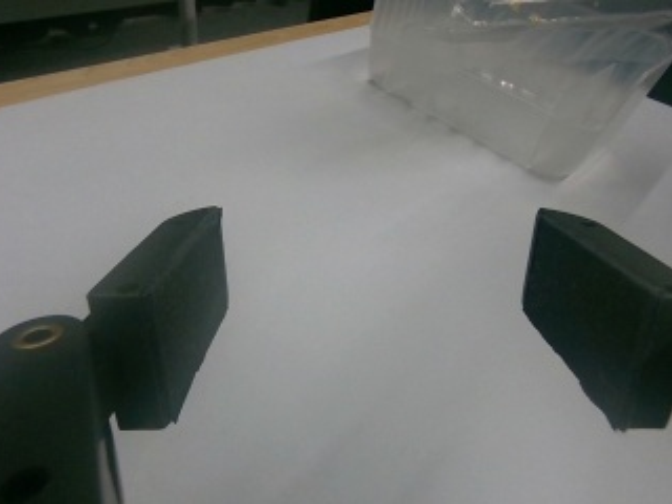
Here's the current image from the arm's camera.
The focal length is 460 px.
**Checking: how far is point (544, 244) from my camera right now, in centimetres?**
approx. 9.7 cm

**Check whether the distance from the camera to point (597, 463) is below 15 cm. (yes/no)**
no

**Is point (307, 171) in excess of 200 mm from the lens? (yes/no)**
yes

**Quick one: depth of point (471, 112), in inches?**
approx. 14.9 in

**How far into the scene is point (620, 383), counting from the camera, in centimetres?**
approx. 7.8 cm

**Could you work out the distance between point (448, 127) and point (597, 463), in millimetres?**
approx. 293 mm

